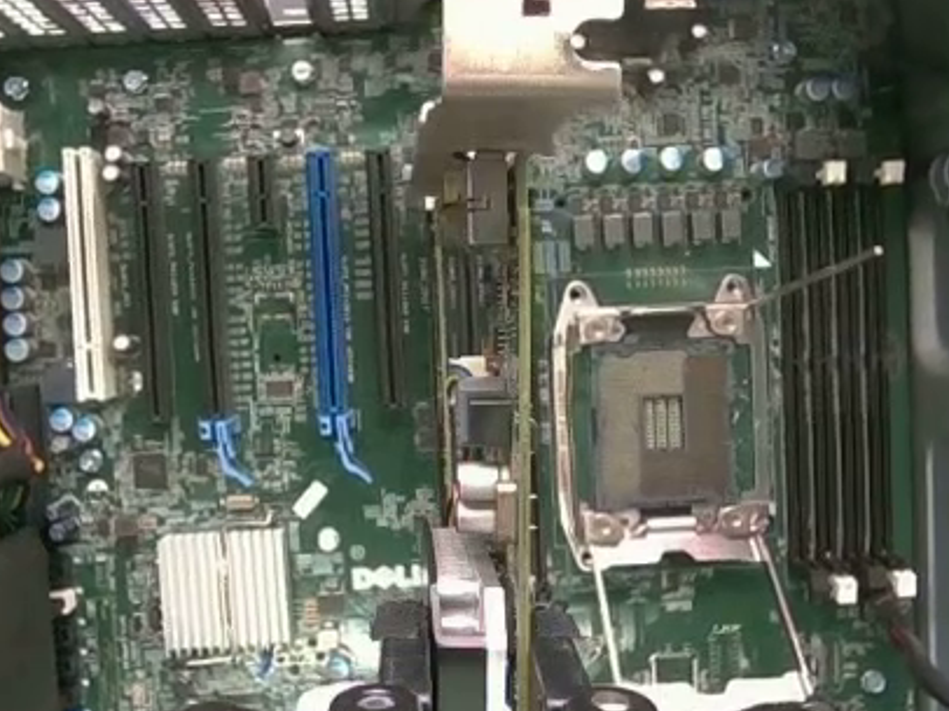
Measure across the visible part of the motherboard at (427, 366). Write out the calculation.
Real span ≈ 30.8 cm
Endpoints: (40, 389), (903, 338)
Span in pixels = √((903 - 40)² + (389 - 338)²) = 865 px
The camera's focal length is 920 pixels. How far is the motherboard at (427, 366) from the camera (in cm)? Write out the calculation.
Distance = focal length · real span / span in pixels = 920 · 30.8 / 865 = 32.8 cm
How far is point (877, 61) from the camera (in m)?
0.326
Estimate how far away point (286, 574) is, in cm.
32.0
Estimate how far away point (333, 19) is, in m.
0.310
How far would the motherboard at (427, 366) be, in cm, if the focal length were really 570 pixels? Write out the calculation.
Distance = focal length · real span / span in pixels = 570 · 30.8 / 865 = 20.3 cm
